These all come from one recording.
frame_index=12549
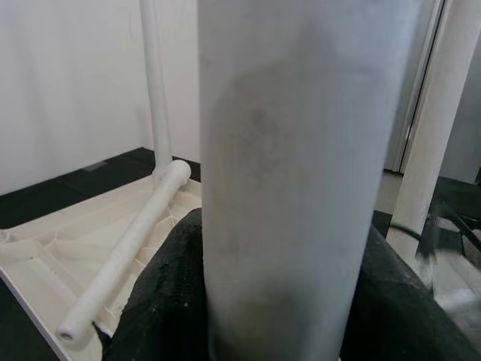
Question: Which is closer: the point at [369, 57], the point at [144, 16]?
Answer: The point at [369, 57].

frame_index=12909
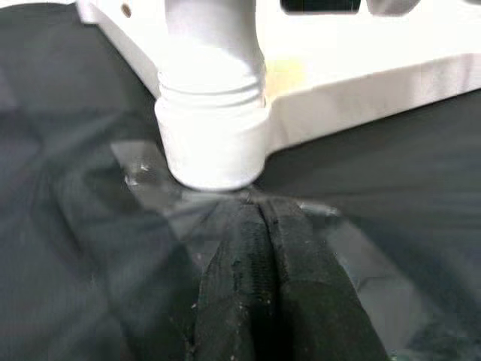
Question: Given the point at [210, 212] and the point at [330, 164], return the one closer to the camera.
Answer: The point at [210, 212].

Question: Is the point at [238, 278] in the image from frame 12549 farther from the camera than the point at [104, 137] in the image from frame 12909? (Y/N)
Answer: N.

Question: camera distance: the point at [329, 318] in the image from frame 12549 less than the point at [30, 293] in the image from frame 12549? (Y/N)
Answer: Y.

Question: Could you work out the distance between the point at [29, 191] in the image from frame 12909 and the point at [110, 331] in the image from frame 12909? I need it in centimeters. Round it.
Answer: Approximately 7 cm.

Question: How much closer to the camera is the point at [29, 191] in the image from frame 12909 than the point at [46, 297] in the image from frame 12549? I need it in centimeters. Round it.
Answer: 28 cm.

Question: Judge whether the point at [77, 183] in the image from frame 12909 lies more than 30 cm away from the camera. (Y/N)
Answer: N.

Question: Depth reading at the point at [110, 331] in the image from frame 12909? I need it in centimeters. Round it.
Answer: Approximately 8 cm.

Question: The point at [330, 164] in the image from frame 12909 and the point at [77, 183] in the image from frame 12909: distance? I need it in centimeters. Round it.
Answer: Approximately 11 cm.

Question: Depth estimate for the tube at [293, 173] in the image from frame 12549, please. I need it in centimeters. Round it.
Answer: Approximately 6 cm.

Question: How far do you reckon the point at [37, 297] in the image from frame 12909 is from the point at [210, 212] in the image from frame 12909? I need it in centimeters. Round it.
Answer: Approximately 6 cm.

